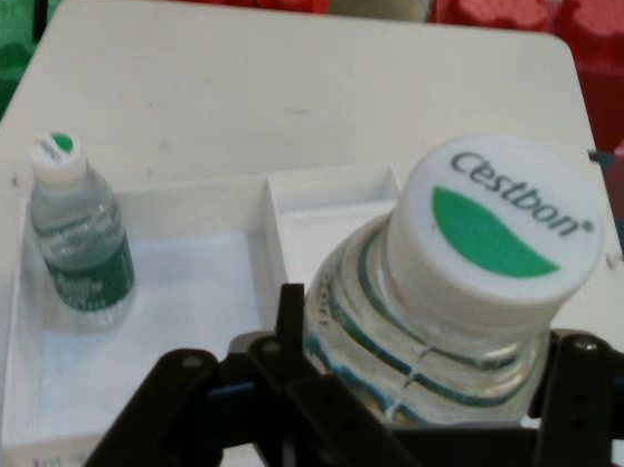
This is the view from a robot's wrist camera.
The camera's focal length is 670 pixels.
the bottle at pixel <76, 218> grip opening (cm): 5
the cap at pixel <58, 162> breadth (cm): 3
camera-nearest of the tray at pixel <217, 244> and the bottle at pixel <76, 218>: bottle
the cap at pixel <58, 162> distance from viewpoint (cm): 40
